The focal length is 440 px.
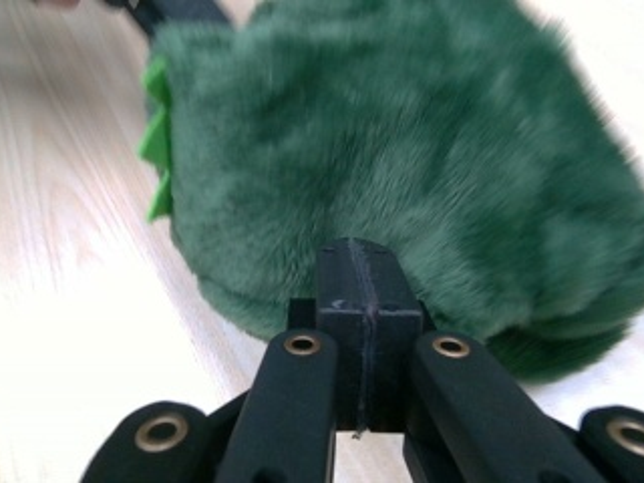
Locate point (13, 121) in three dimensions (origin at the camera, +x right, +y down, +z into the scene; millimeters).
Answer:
(-162, -63, 222)

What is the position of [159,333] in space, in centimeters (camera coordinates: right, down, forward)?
(-6.1, 3.4, 16.2)

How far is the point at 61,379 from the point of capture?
15.7 centimetres

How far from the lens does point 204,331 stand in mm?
161

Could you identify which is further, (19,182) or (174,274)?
(19,182)

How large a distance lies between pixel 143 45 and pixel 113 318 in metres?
0.157

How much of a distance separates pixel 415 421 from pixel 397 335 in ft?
0.047

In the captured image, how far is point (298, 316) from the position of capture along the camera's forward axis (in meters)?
0.085

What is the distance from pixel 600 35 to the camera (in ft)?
0.681

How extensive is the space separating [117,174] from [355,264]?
0.152 metres

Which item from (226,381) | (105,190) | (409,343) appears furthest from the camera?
(105,190)

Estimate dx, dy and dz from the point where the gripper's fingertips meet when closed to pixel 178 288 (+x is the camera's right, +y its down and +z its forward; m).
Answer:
(-0.061, 0.012, 0.057)

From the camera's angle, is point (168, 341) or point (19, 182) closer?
point (168, 341)

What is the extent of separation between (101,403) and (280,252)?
0.096 metres

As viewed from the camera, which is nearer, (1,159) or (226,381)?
(226,381)

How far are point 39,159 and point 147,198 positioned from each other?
0.067 meters

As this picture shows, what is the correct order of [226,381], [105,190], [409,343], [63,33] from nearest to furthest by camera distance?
[409,343], [226,381], [105,190], [63,33]

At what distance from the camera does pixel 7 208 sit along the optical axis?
0.196m

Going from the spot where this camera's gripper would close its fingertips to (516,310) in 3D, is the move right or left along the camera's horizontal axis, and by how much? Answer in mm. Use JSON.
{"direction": "right", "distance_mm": 47}

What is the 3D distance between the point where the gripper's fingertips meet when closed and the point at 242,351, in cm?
6.4

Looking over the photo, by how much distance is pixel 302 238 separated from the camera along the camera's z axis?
112mm

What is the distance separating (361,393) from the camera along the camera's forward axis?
77mm

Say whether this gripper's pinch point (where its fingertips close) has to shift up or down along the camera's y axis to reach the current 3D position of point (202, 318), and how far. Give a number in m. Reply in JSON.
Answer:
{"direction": "down", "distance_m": 0.023}

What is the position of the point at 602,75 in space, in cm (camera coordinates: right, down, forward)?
(12.4, -7.4, 19.7)

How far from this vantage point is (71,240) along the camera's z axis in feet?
0.605

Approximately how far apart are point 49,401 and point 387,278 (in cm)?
14.1

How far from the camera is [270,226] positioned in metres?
0.123
